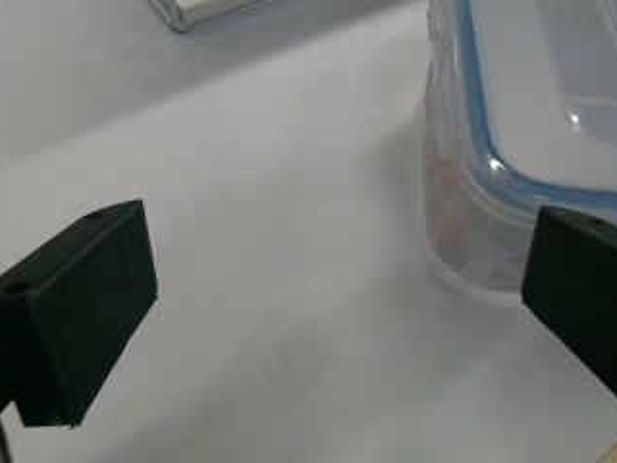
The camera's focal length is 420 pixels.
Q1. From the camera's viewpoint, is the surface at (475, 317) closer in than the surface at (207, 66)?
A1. Yep

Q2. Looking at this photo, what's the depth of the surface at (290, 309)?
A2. 15.2 centimeters

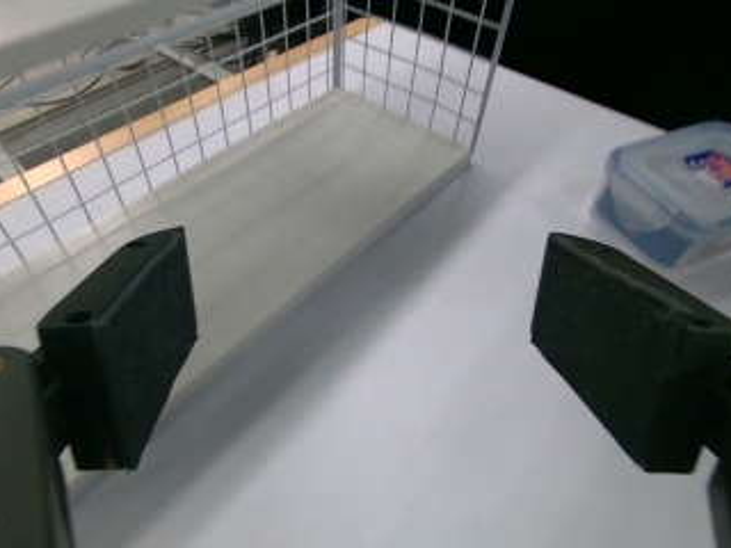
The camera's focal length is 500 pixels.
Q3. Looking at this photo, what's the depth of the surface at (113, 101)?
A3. 156.0 centimeters

